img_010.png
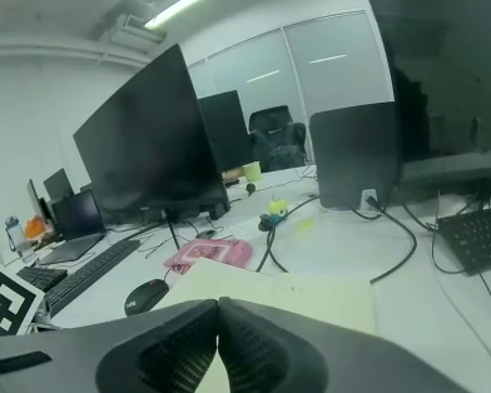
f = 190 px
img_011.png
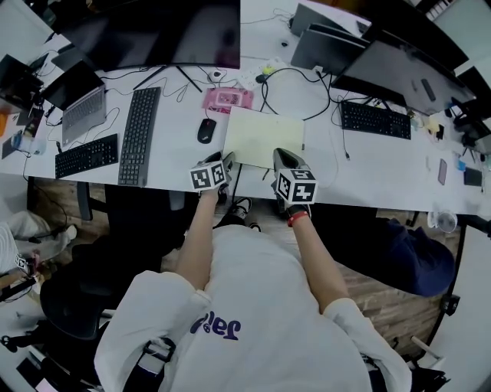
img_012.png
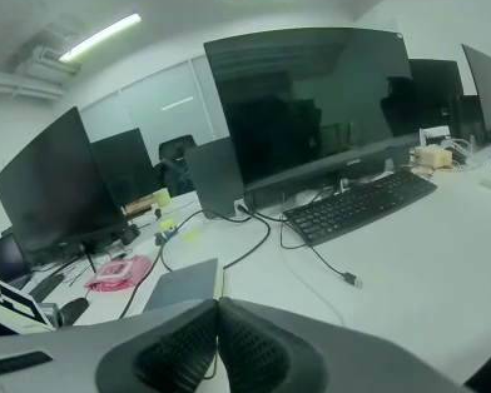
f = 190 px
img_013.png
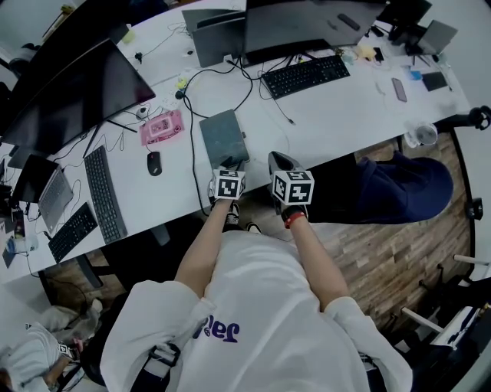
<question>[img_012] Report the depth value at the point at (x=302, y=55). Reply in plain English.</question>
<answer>The depth is 40 cm.</answer>
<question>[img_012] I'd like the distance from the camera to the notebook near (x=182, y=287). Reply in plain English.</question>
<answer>The camera is 31 cm from the notebook near (x=182, y=287).</answer>
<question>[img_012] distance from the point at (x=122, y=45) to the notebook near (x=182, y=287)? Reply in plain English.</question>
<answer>Roughly 384 cm.</answer>
